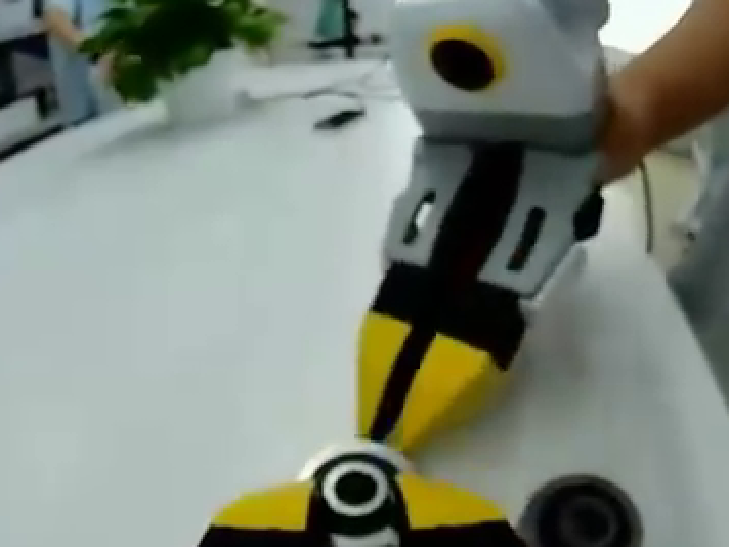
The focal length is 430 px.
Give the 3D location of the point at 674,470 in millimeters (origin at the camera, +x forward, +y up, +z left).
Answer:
(127, -77, -124)

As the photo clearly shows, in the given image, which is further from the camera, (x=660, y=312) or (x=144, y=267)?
(x=144, y=267)

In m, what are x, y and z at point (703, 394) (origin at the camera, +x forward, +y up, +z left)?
(0.157, -0.057, -0.164)

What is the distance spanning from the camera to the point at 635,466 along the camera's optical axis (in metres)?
0.133

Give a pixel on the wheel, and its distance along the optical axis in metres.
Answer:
[355,488], 0.123 metres

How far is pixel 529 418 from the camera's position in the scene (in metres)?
0.160

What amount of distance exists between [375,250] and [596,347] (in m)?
0.147

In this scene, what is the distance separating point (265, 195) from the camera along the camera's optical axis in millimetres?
368

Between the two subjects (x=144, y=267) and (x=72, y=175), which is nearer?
(x=144, y=267)

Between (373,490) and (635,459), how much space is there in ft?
0.344

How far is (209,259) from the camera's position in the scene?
277 millimetres

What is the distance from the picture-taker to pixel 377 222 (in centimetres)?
31.4

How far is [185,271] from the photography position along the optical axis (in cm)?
26.7

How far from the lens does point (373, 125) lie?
22.75 inches

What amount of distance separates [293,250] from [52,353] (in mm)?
166

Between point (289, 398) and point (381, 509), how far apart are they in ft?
0.241

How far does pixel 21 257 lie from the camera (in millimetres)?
300

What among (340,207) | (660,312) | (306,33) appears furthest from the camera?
(306,33)
